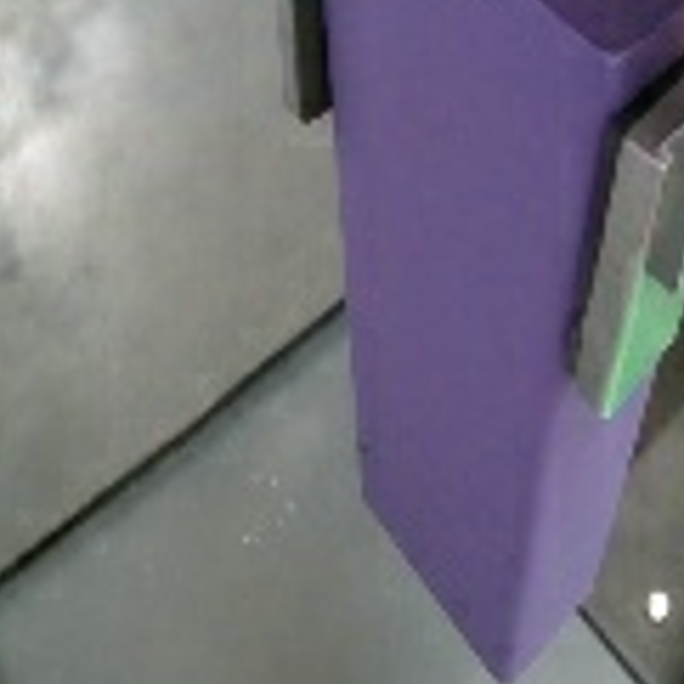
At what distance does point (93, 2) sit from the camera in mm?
416

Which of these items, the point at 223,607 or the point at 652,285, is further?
the point at 223,607

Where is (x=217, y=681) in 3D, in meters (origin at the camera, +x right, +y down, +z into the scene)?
(-0.052, 0.107, 0.372)

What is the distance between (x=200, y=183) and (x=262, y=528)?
0.128 meters

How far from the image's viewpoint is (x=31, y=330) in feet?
1.311

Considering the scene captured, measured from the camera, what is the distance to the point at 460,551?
21.1cm

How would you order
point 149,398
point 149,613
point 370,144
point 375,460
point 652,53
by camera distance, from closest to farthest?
point 652,53, point 370,144, point 375,460, point 149,613, point 149,398

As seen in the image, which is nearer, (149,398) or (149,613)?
(149,613)

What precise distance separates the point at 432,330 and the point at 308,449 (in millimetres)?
263

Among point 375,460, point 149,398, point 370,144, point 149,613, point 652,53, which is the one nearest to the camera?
point 652,53

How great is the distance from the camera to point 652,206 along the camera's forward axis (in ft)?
0.352

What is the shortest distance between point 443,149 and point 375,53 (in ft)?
0.056

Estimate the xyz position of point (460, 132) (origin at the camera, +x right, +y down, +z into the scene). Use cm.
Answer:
(1.8, -2.4, 13.4)

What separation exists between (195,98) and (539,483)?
309mm

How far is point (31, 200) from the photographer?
40.2 cm

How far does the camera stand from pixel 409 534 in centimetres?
23.7

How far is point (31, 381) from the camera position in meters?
0.399

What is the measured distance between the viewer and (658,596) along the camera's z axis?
1.207 feet

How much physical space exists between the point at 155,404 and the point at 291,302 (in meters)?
0.078

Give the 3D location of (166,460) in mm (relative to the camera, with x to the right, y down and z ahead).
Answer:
(-83, 43, 427)

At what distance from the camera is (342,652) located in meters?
0.376

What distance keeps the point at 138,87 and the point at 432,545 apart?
0.263 m
